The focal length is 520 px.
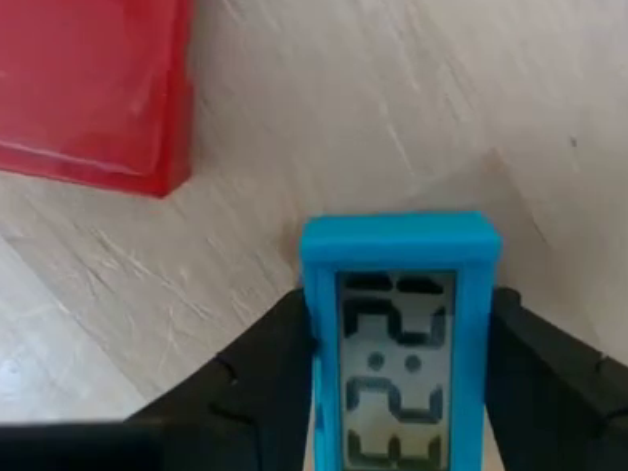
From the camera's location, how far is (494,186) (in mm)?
100

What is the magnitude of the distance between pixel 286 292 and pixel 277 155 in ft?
0.095

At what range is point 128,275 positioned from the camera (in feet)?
0.367

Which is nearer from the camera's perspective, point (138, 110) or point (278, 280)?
point (138, 110)

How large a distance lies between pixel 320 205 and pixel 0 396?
0.284 feet

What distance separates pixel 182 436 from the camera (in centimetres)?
4.2

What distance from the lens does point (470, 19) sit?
0.091 meters

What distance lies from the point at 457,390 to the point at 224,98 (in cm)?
7.0

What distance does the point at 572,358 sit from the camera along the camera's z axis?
0.072 metres

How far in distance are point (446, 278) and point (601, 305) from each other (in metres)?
0.042

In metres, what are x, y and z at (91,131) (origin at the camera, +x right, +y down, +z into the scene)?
(-0.036, -0.017, 0.087)

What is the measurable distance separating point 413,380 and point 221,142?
58 millimetres

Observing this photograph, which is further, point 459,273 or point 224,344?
point 224,344

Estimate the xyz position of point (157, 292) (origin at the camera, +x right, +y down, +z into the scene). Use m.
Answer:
(-0.033, 0.012, 0.113)

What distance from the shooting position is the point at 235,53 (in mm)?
96

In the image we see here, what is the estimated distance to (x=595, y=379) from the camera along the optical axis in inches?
2.56

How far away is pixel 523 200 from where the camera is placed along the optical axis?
0.100 metres

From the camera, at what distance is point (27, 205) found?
109 millimetres

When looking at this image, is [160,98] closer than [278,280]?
Yes

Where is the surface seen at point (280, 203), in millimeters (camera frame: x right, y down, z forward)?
(-7, -6, 104)

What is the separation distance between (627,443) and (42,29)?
0.318 feet
